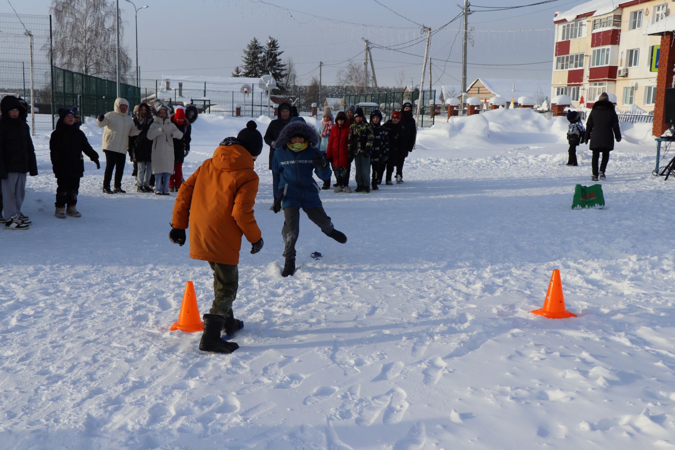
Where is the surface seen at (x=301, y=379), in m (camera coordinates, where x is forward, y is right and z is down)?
(3.69, -0.23, 0.98)

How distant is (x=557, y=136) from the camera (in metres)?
26.4

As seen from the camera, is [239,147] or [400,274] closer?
[239,147]

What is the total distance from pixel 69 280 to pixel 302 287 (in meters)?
2.30

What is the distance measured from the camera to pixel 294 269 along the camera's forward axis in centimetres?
608

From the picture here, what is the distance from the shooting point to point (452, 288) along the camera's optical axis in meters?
5.67

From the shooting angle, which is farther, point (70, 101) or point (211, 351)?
point (70, 101)

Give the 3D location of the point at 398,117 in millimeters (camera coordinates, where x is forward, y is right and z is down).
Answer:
(12344, 1292, -2282)

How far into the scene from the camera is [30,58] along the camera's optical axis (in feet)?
58.8

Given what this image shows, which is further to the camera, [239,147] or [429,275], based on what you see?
[429,275]

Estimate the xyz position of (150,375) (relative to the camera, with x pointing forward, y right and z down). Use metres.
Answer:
(3.70, -1.18, 0.96)

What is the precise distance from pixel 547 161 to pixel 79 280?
1480 centimetres

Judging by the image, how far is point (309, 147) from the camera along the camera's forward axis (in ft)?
20.1

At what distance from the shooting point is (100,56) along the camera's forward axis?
134 ft

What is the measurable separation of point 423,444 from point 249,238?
189 cm

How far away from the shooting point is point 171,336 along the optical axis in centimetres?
439

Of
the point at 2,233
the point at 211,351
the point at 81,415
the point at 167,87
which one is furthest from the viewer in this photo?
the point at 167,87

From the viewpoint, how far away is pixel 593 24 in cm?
4375

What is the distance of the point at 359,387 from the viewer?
3.58 metres

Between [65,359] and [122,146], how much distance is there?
7.11 metres

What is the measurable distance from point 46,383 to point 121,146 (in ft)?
24.5

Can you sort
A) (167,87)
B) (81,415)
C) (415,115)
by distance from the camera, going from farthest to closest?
(167,87) → (415,115) → (81,415)

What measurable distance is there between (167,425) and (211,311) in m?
1.17
